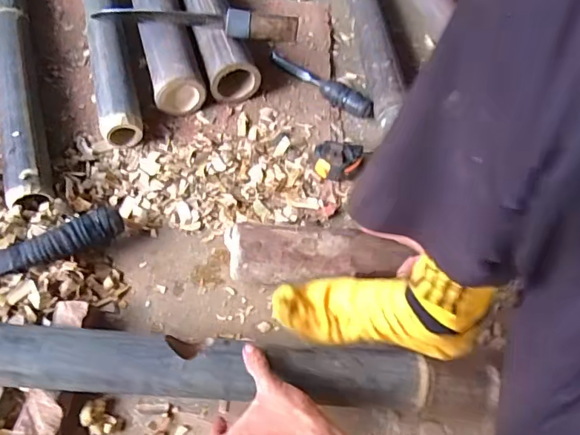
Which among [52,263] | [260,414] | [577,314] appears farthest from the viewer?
[52,263]

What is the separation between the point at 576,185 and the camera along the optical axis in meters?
0.223

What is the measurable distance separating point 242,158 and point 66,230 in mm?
265

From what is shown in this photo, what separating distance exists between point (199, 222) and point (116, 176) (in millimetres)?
137

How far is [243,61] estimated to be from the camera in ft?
2.308

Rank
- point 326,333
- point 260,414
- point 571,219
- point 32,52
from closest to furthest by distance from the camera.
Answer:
point 571,219
point 260,414
point 326,333
point 32,52

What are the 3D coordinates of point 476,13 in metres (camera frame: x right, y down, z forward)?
(0.085, -0.094, 0.229)

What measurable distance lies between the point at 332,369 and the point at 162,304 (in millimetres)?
223

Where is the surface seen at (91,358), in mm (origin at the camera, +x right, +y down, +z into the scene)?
(-198, 141, 483)

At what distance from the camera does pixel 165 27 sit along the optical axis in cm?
72.4

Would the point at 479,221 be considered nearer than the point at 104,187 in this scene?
Yes

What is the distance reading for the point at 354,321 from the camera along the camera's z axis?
1.684 ft

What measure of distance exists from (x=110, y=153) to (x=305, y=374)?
16.18 inches

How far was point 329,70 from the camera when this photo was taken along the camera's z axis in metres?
0.833

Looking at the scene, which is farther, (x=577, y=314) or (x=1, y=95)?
(x=1, y=95)

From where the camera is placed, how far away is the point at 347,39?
2.889ft

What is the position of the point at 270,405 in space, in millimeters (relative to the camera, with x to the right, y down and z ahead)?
(-19, 173, 460)

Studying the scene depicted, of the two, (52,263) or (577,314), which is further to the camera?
(52,263)

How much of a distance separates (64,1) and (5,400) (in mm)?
694

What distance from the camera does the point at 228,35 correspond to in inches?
28.48

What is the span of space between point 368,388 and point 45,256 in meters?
0.397

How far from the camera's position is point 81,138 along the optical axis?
700 mm

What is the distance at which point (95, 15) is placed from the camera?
727 millimetres
